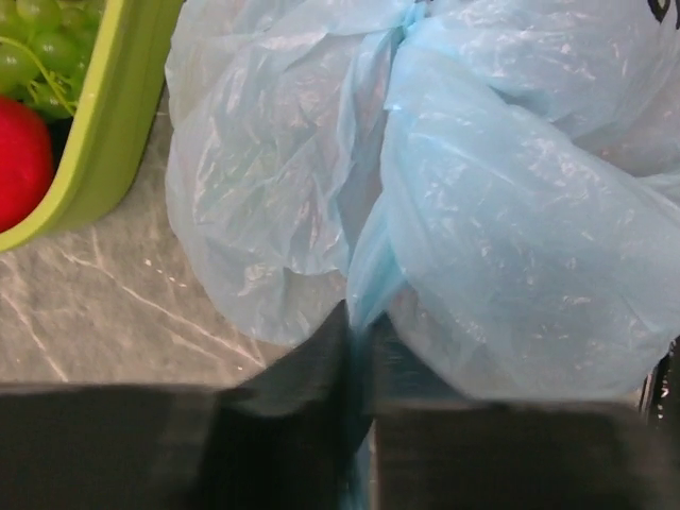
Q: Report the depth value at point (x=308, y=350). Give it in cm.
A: 10.1
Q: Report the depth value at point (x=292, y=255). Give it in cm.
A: 15.1
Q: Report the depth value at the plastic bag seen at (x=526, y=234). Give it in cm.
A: 10.5
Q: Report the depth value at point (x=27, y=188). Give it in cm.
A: 24.8
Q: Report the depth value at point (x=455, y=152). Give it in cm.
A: 10.7
